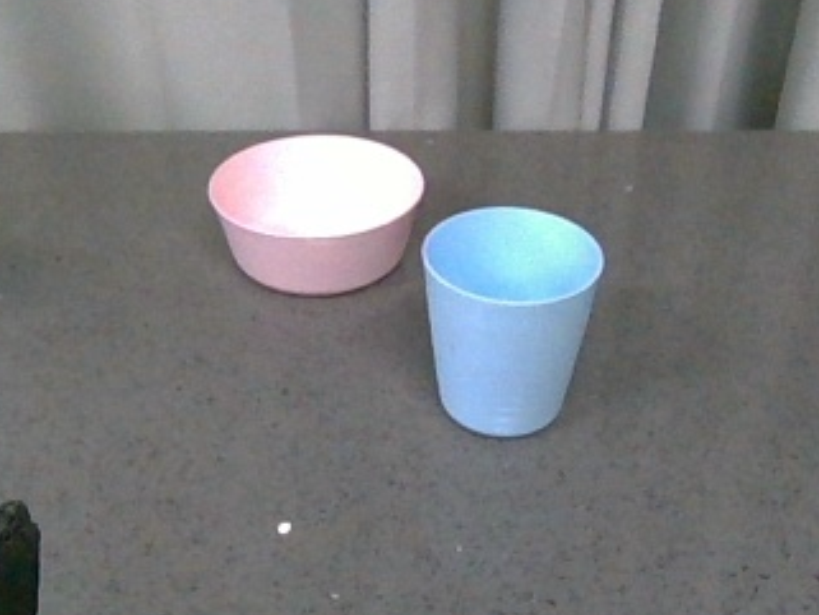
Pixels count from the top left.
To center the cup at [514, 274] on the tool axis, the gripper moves 2.3 in right and 6.3 in down.
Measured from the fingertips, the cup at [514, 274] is 15.2 in away.
